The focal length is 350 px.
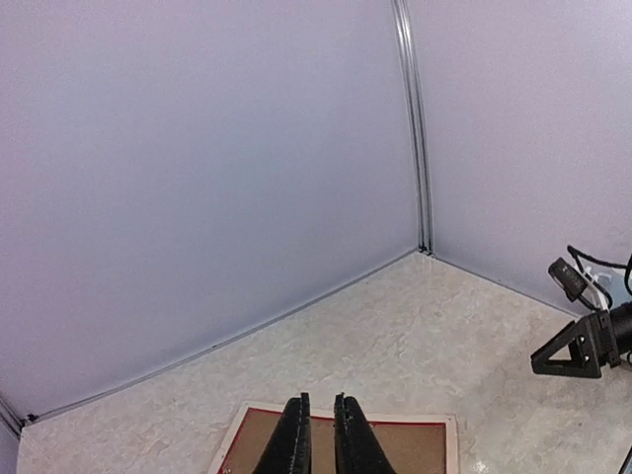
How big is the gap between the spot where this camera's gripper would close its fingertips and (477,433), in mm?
459

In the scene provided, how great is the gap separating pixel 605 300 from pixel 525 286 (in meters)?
0.490

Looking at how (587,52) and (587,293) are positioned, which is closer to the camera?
(587,293)

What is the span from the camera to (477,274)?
813 mm

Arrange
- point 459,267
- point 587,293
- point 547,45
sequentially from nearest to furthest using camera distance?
1. point 587,293
2. point 547,45
3. point 459,267

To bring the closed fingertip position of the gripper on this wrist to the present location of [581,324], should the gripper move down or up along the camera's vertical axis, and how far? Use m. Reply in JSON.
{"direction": "down", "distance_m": 0.039}

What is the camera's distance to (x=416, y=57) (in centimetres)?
80.1

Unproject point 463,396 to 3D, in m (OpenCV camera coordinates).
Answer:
(0.234, 0.254, 0.485)

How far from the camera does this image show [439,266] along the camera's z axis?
2.846 ft

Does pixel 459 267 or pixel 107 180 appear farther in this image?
pixel 459 267

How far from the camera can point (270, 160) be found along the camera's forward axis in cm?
69.6

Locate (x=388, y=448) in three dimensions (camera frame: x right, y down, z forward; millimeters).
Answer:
(100, 295, 420)

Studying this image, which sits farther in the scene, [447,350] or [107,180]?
[447,350]

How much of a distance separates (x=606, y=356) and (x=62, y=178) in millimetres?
819

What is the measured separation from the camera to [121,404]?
1.851 ft

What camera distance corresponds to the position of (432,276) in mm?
827

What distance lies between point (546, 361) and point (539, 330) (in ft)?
1.059

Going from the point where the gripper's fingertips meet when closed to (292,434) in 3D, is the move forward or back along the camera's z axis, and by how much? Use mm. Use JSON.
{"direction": "back", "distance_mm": 23}

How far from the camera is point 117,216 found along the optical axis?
1.848 feet

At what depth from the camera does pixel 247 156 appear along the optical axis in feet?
2.195

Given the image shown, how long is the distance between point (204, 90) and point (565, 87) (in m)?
0.692

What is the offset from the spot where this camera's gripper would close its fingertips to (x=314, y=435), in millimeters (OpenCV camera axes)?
(-5, 246, 371)

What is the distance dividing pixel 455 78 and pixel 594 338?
2.194 ft

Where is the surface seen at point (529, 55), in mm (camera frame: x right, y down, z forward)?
(430, -367, 547)

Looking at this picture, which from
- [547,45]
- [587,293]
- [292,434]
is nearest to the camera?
[292,434]

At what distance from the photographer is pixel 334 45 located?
69.9 centimetres

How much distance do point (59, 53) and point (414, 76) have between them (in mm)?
806
